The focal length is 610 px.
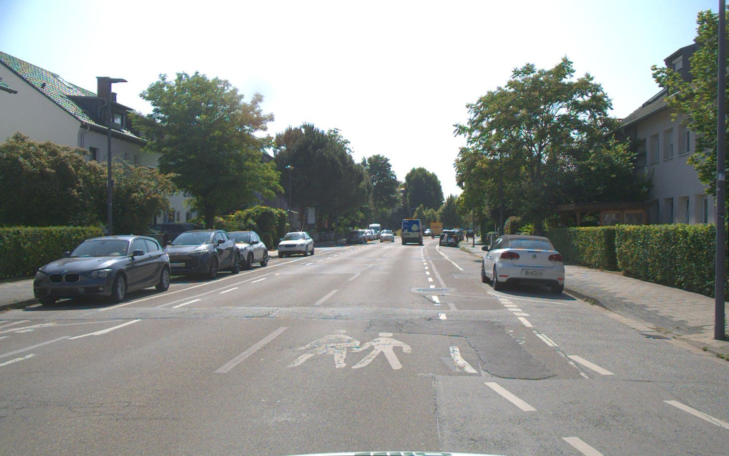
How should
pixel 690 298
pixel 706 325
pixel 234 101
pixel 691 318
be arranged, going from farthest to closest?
pixel 234 101 → pixel 690 298 → pixel 691 318 → pixel 706 325

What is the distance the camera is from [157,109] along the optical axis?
1406 inches

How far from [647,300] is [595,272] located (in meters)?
7.82

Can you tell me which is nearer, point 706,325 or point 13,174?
point 706,325

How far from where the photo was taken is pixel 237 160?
3639cm

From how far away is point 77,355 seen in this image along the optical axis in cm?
736

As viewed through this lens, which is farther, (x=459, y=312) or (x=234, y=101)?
(x=234, y=101)

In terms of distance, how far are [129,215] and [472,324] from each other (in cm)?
1955

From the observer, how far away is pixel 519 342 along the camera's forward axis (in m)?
8.28

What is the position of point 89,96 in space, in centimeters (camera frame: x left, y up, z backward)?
(1900, 823, -4140)

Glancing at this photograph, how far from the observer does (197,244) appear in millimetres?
19932

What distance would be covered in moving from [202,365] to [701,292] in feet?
38.7

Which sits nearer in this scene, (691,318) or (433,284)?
(691,318)

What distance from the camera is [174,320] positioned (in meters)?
10.4

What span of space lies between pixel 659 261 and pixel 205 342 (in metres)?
12.9

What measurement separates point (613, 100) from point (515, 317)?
29.1 metres

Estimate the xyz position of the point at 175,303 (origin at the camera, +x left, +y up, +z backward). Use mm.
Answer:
(4097, -1579, -12923)

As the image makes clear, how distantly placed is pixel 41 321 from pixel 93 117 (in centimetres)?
2644

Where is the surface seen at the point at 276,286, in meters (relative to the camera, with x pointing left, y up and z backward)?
(2.53, -1.60, -16.58)

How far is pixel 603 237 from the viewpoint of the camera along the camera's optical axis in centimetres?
2178

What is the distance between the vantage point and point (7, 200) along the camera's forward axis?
2416 cm

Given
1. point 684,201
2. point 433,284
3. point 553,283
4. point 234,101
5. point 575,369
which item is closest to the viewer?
point 575,369

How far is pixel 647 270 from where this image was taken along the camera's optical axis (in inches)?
685
